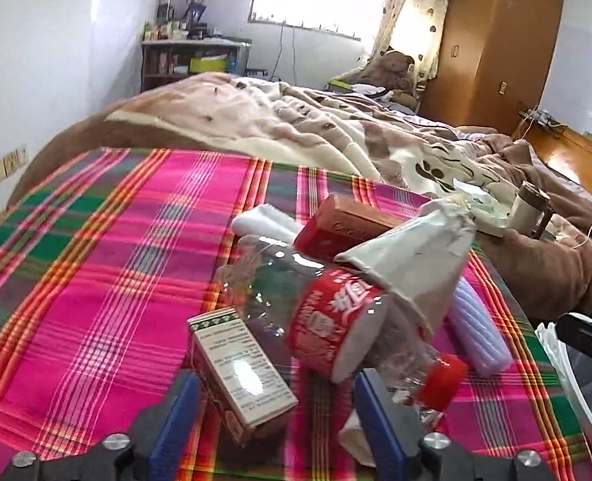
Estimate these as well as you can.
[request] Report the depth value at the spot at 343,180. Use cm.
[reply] 45.9 cm
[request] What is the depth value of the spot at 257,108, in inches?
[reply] 40.7 in
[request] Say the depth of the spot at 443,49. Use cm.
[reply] 213.0 cm
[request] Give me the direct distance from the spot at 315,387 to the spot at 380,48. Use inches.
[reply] 105.0 in
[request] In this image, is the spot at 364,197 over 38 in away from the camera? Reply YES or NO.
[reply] NO
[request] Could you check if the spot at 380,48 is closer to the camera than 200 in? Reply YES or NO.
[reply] YES
